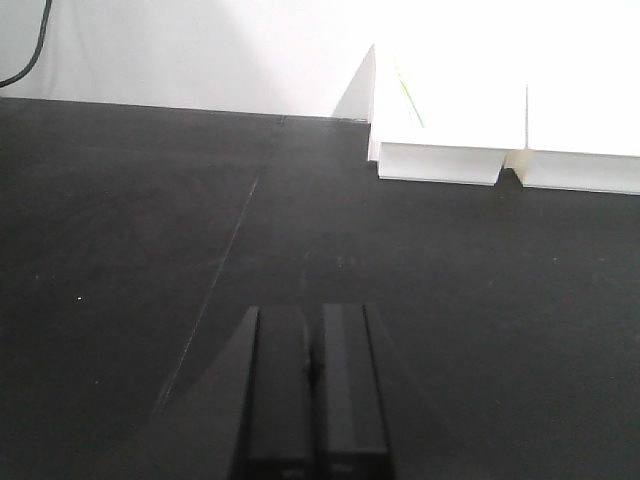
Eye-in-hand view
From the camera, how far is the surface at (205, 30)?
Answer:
27.5 inches.
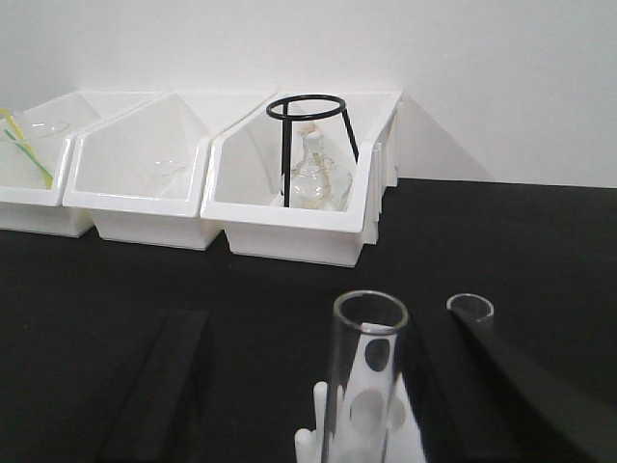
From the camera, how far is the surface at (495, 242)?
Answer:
18.2 inches.
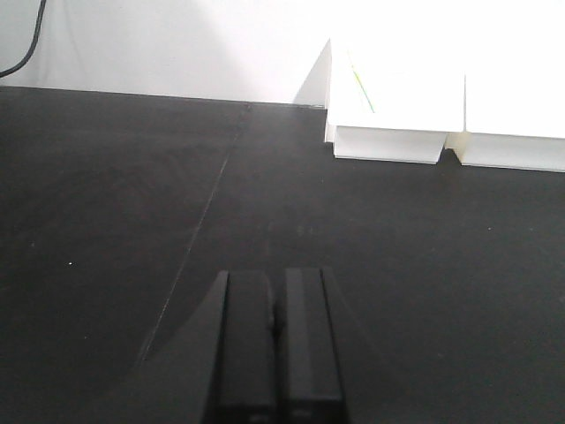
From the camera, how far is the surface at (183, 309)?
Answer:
13.0 inches.
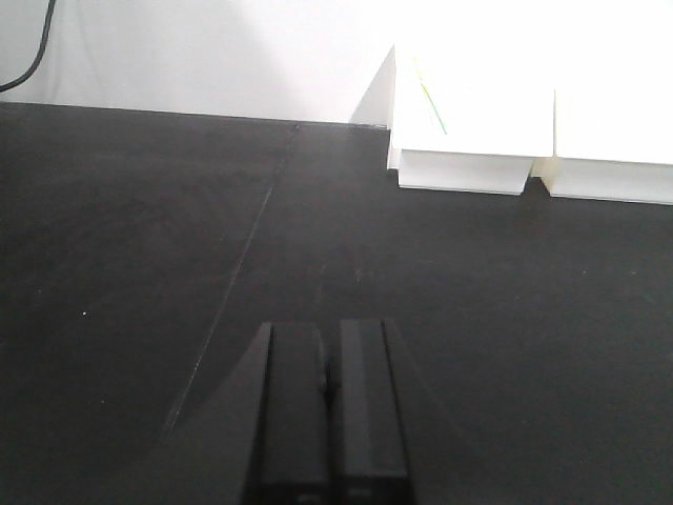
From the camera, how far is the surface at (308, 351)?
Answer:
4.0 inches.
